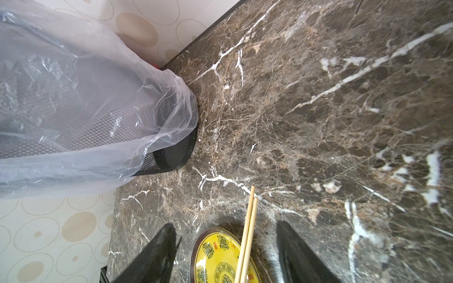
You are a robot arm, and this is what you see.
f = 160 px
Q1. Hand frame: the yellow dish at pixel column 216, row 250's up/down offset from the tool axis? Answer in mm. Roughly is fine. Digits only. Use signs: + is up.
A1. -183

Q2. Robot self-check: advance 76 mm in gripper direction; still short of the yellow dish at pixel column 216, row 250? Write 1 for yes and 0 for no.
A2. 1

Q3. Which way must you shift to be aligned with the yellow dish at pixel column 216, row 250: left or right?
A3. left

